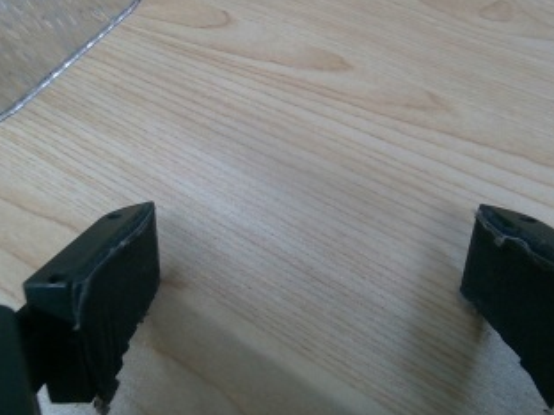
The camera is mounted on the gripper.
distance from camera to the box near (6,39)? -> 12 cm
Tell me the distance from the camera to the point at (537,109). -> 13 cm
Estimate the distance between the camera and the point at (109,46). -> 14 cm
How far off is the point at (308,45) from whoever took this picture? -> 14 cm
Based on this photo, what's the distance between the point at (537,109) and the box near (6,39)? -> 17 cm
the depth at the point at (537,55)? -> 14 cm
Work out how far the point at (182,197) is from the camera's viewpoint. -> 11 cm
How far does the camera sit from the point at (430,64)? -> 14 cm
